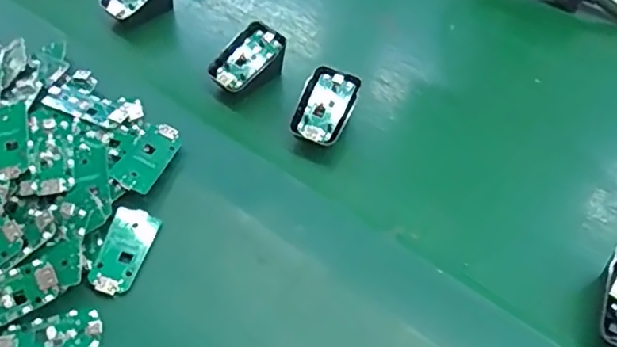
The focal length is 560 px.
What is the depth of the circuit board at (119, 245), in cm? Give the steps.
Edge pixels: (143, 210), (104, 293)
Real size ≈ 6.5 cm
Size in pixels = √((143 - 104)² + (293 - 210)²) = 92 px
Distance from the camera = focal length × real size / size in pixels = 560 × 6.5 / 92 = 39.6 cm
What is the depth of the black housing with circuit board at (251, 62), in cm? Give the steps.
Edge pixels: (279, 32), (222, 90)
Real size ≈ 7.3 cm
Size in pixels = √((279 - 222)² + (90 - 32)²) = 81 px
Distance from the camera = focal length × real size / size in pixels = 560 × 7.3 / 81 = 50.5 cm
